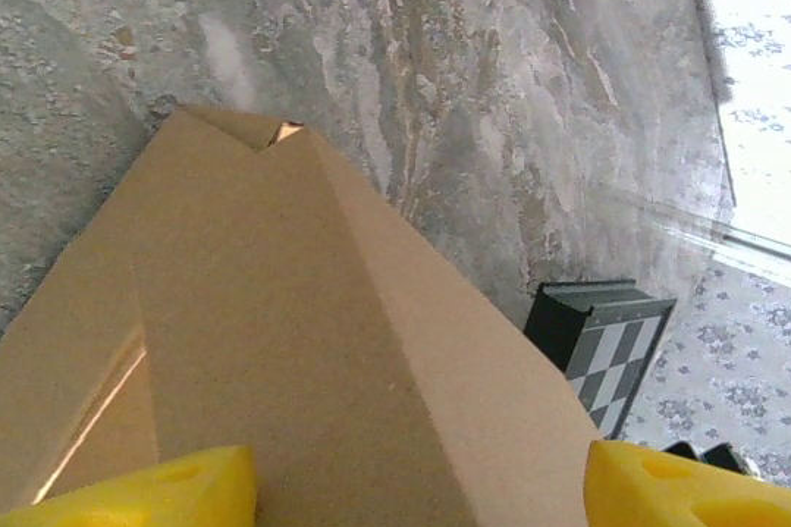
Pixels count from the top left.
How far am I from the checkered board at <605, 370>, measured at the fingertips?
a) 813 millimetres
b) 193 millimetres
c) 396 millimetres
c) 396 millimetres
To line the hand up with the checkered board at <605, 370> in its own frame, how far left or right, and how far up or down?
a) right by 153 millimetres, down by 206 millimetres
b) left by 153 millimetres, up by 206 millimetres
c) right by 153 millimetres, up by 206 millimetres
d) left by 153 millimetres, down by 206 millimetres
a) right by 153 millimetres, down by 206 millimetres
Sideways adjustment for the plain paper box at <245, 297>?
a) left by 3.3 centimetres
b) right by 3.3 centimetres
a) left by 3.3 centimetres
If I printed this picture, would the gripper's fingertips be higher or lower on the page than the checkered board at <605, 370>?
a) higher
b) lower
b) lower
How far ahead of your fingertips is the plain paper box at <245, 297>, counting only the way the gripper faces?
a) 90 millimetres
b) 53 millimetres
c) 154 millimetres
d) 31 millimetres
d) 31 millimetres
